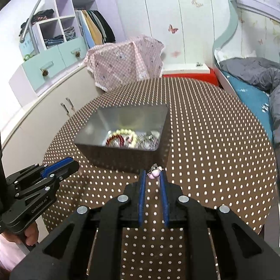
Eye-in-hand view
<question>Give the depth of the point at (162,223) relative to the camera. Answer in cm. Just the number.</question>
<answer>14.8</answer>
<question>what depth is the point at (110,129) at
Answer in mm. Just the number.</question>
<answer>290</answer>
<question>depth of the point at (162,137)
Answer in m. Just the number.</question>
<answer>0.171</answer>
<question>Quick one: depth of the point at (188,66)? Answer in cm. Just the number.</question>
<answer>133.5</answer>
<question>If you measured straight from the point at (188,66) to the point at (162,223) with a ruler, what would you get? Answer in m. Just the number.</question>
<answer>1.637</answer>
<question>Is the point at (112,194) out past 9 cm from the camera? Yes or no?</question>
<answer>Yes.</answer>
